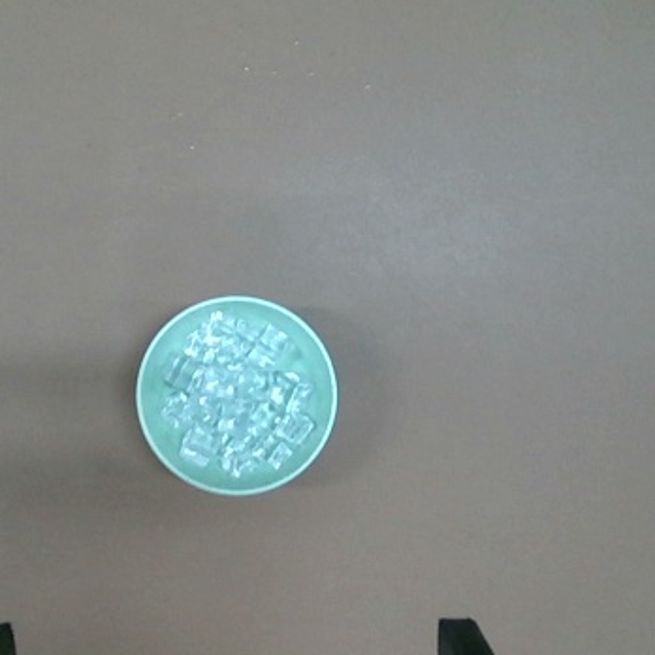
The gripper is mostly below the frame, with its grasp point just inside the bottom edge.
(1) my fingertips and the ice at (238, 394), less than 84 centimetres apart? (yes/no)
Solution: yes
